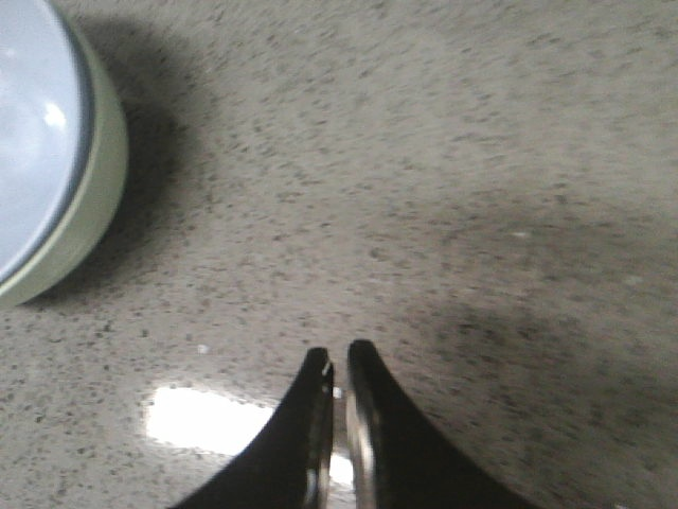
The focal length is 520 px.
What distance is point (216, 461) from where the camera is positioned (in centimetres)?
20.6

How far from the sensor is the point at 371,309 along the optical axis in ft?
0.684

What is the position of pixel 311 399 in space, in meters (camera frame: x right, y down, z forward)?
(-0.004, 0.027, 0.089)

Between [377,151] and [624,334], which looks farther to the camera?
[377,151]

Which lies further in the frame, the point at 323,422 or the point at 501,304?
the point at 501,304

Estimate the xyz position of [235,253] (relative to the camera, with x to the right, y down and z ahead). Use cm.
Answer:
(-4.3, 0.5, 22.2)

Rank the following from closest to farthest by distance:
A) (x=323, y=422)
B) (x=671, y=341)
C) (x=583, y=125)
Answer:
(x=323, y=422) < (x=671, y=341) < (x=583, y=125)

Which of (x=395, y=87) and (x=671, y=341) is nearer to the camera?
(x=671, y=341)

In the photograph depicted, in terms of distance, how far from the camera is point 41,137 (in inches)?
9.43

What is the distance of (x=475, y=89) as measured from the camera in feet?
0.724

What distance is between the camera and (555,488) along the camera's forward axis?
7.30 inches

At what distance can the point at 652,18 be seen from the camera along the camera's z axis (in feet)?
0.706

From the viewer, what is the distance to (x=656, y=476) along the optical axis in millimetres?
181

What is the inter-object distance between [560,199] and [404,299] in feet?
0.239

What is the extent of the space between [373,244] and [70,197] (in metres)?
0.112

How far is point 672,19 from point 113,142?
0.226 metres

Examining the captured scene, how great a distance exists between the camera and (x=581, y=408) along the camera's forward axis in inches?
7.47

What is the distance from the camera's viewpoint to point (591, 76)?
0.703 feet

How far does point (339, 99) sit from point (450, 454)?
0.599ft

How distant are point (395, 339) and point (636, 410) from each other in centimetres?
8.8

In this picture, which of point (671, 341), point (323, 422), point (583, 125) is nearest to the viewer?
point (323, 422)

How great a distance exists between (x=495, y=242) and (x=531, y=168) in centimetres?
3.4

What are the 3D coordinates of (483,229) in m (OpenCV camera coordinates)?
(0.059, -0.005, 0.208)
